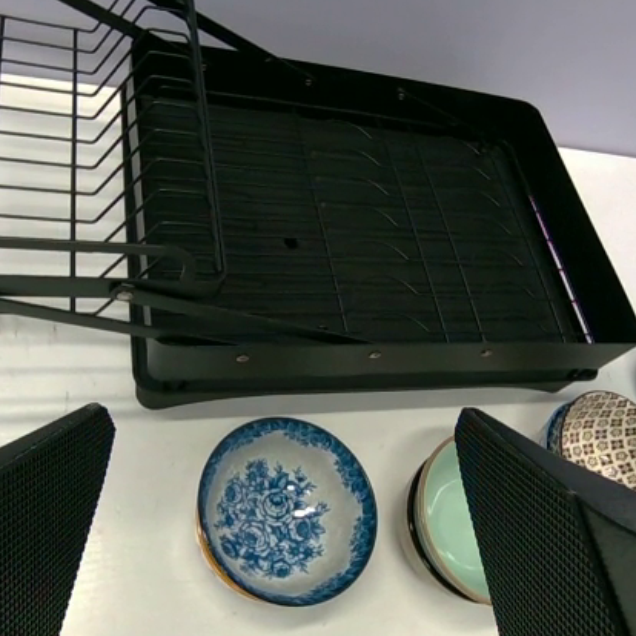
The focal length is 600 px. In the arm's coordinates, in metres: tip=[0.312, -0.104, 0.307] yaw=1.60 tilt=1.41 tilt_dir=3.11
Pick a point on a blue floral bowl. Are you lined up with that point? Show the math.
Blue floral bowl: at (286, 509)
Spot straight below the gripper: (147, 584)
Error right in the picture ≈ 0.087 m
Error up in the picture ≈ 0.051 m
Picture right, in the arm's axes = (cos(yaw), sin(yaw)) = (cos(1.60), sin(1.60)) = (-0.029, 1.000)
Picture up, in the arm's axes = (-sin(yaw), cos(yaw)) = (-1.000, -0.029)
Move = error right × picture right + error up × picture up = 0.087 × (-0.029, 1.000) + 0.051 × (-1.000, -0.029) = (-0.054, 0.086) m
New position = tip + move = (0.312, -0.104) + (-0.054, 0.086) = (0.258, -0.018) m
Length of the move = √((-0.054)² + 0.086²) = 0.102 m
Lined up (within 0.02 m)? 0.102 ≥ 0.02, so no
